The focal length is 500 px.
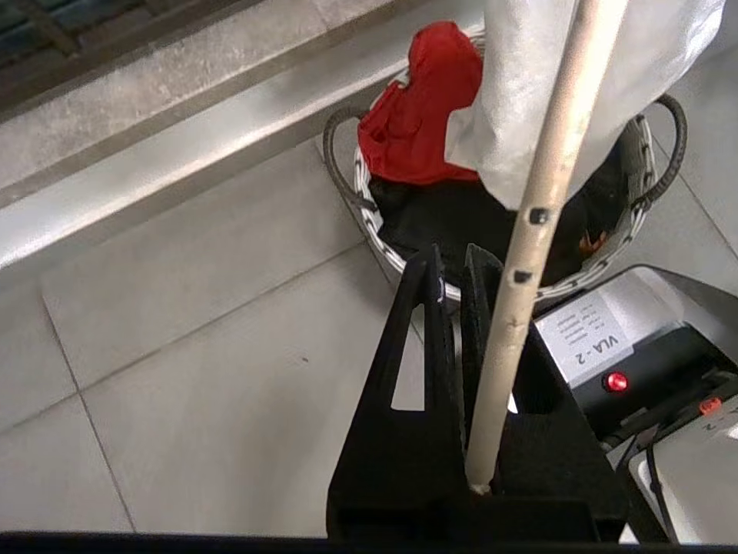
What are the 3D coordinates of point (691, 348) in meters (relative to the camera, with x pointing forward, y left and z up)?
(0.638, -0.432, -0.095)

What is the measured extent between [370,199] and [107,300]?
618 millimetres

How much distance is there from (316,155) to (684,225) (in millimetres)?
724

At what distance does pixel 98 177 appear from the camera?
851 millimetres

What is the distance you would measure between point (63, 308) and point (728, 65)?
138.5cm

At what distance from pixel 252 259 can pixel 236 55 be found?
369mm

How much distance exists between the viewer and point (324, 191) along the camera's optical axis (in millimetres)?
987

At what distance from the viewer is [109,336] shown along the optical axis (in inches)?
38.22

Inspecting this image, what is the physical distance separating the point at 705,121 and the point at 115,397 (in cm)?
124.7

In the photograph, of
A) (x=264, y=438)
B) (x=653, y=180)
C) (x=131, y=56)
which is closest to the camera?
(x=653, y=180)

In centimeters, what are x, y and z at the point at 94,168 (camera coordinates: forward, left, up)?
(81.6, 42.6, 16.9)

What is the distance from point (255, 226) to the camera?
0.98 metres

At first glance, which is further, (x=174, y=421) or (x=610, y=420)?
(x=174, y=421)

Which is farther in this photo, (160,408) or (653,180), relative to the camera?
(160,408)

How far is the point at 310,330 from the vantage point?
94.3 cm

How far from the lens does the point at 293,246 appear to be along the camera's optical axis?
973 mm

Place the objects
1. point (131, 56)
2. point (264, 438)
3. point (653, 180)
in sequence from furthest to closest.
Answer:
point (264, 438)
point (131, 56)
point (653, 180)

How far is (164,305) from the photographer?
3.193 feet

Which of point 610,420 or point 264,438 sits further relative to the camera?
point 264,438

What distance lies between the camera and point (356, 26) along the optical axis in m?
0.76

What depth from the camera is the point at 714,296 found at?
655 millimetres

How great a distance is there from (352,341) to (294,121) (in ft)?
1.38

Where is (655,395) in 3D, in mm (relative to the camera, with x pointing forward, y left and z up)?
(635, -380, -157)
